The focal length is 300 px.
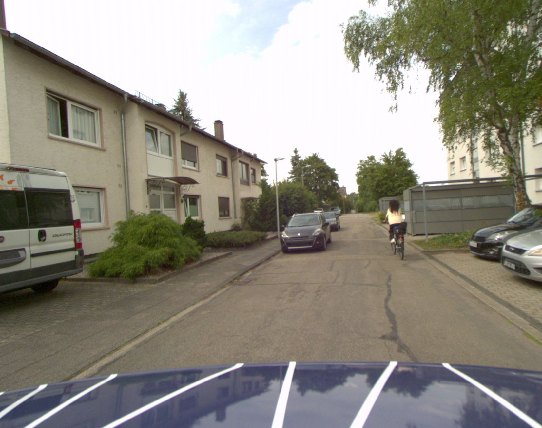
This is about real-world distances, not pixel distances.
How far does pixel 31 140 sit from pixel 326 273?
8.77m

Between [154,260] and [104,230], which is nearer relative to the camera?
[154,260]

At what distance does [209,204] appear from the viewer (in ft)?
59.2

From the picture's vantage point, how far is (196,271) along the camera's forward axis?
8651mm

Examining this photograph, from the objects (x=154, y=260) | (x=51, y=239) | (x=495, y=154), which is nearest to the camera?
(x=51, y=239)

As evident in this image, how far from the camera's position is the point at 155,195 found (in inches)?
496

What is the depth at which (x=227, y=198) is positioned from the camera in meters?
20.5

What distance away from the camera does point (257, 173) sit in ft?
88.6

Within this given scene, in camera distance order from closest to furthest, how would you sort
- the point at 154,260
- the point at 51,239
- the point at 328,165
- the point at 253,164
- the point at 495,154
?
1. the point at 51,239
2. the point at 154,260
3. the point at 495,154
4. the point at 253,164
5. the point at 328,165

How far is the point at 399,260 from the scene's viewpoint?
8497 millimetres

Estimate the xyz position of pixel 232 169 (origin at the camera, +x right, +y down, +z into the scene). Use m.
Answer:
(-2.65, -3.18, 21.60)

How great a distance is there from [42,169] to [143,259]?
4453 millimetres

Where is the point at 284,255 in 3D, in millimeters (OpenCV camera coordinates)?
(570, 1585, 11476)

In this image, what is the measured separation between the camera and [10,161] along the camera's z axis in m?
8.13

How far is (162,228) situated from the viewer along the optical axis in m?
7.90

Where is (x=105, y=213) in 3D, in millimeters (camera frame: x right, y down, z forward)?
(-5883, -31, 11227)

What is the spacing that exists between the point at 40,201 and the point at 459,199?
14.7 meters

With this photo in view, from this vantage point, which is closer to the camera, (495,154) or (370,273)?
(370,273)

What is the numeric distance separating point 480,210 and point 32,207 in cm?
1539

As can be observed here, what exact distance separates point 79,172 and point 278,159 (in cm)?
976

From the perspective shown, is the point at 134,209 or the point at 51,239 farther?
the point at 134,209

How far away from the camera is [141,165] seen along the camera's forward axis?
11.7 metres

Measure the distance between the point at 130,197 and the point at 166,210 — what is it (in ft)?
8.10
